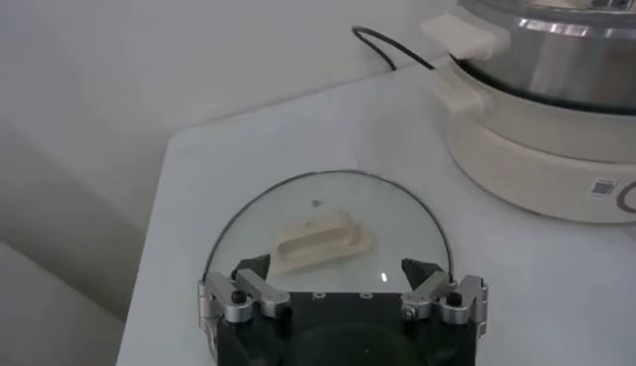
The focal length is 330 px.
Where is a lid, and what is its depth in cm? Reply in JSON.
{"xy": [339, 223], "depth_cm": 34.1}
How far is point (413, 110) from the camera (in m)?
0.53
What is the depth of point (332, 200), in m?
0.42
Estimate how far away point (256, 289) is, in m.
0.16
